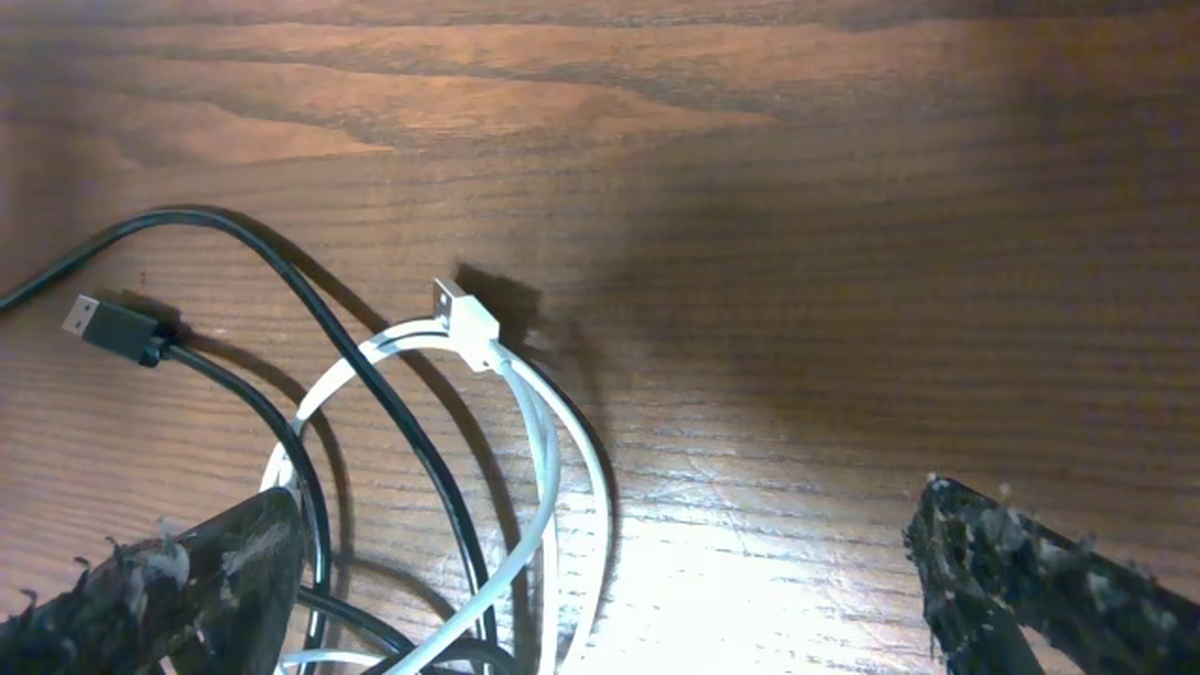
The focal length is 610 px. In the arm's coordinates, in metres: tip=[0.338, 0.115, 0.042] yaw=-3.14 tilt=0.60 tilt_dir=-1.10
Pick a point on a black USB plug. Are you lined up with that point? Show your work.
Black USB plug: pixel (122, 330)
Where the gripper would land if it went straight down: (659, 503)
Error right in the image ≈ -0.168 m
Error up in the image ≈ 0.043 m
Image right, in the arm's axes = (cos(yaw), sin(yaw)) = (cos(-3.14), sin(-3.14)) = (-1.000, -0.002)
Image up, in the arm's axes = (-sin(yaw), cos(yaw)) = (0.002, -1.000)
Move = error right × image right + error up × image up = -0.168 × (-1.000, -0.002) + 0.043 × (0.002, -1.000) = (0.168, -0.043) m
Goal = tip + move = (0.338, 0.115) + (0.168, -0.043) = (0.506, 0.072) m
Length of the move = √(0.168² + (-0.043)²) = 0.173 m
Lined up (within 0.02 m)? 0.173 ≥ 0.02, so no
